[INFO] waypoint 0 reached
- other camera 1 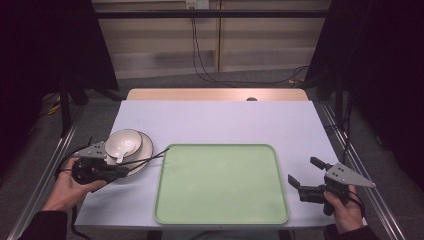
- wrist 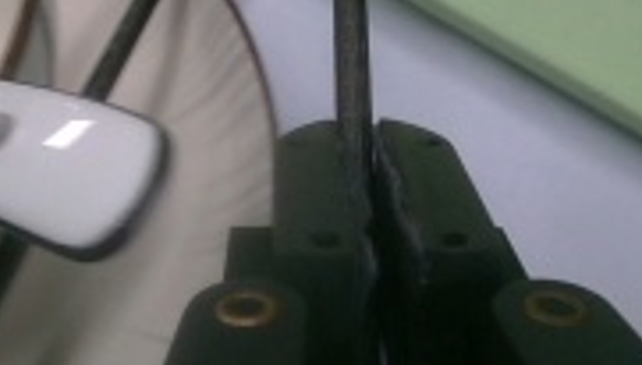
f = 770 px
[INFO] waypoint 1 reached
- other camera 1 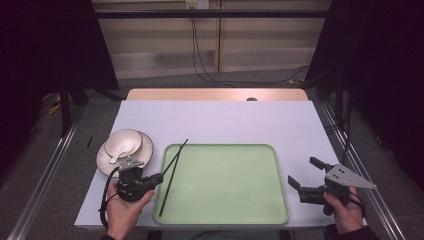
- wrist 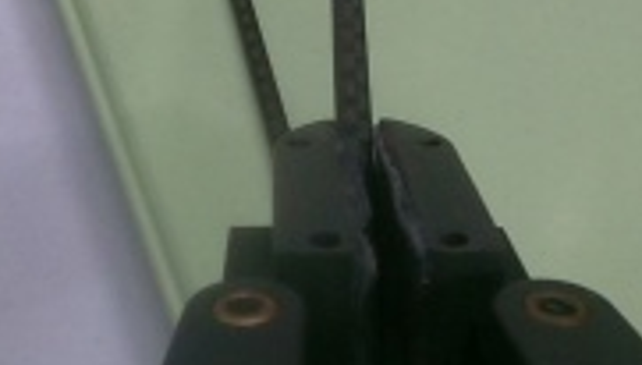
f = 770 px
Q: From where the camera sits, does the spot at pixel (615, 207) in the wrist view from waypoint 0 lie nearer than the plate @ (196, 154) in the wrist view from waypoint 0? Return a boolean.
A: False
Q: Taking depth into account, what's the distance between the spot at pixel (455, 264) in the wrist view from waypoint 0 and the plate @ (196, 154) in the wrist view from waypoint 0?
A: ~9.6 cm
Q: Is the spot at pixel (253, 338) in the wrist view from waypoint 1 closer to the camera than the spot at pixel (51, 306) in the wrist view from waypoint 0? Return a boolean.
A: True
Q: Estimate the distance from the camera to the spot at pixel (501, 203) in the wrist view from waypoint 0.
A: ~18.6 cm
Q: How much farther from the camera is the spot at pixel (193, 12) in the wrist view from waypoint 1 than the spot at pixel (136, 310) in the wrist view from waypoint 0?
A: 2.8 cm
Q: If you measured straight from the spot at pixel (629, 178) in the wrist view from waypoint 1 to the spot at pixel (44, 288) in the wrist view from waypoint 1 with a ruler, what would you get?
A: ~14.7 cm
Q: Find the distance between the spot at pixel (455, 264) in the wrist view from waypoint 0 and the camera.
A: ~7.9 cm
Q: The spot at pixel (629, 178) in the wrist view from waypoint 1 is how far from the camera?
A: ~20.5 cm
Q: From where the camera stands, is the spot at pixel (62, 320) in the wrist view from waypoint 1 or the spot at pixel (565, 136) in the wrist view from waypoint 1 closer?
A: The spot at pixel (62, 320) in the wrist view from waypoint 1
